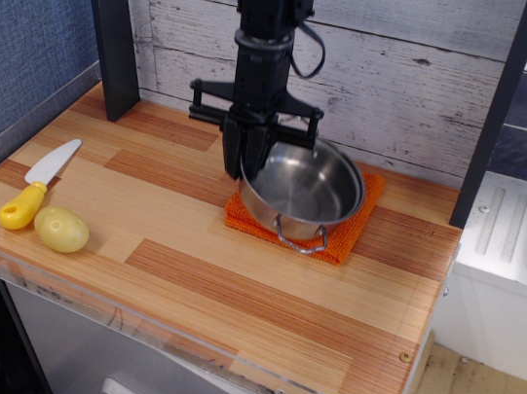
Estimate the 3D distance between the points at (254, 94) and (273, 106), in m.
0.02
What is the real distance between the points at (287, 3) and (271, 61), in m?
0.04
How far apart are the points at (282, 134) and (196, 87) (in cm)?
7.4
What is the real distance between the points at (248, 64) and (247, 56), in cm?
0.5
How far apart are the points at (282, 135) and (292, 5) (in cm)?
9.3
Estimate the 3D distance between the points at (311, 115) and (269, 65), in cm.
4.6
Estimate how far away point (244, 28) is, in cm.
39.8
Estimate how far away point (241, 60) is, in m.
0.41
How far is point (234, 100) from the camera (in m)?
0.43
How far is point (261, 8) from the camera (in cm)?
38.5
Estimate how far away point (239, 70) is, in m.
0.41
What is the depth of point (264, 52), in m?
0.39
